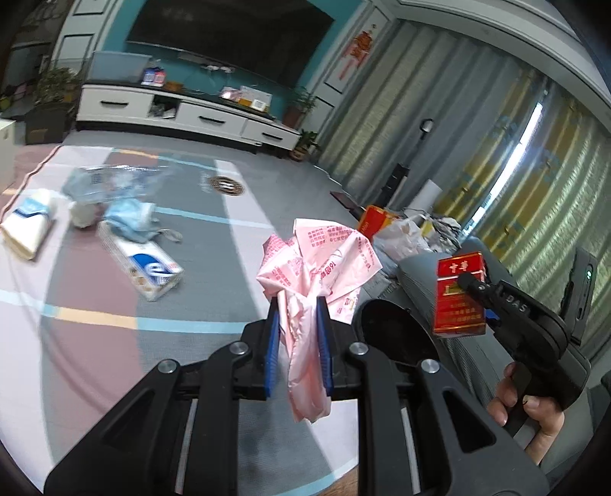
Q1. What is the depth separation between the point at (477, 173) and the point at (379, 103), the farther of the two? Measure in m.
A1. About 0.68 metres.

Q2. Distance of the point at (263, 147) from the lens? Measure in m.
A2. About 2.16 metres.

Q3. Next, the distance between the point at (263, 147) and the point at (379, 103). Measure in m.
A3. About 1.39 metres.

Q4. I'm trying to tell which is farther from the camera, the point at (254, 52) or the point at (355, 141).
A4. The point at (355, 141).

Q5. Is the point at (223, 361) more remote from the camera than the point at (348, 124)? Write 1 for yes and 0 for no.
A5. 0

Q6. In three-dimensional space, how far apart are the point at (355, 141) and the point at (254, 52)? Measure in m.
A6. About 1.48 metres.

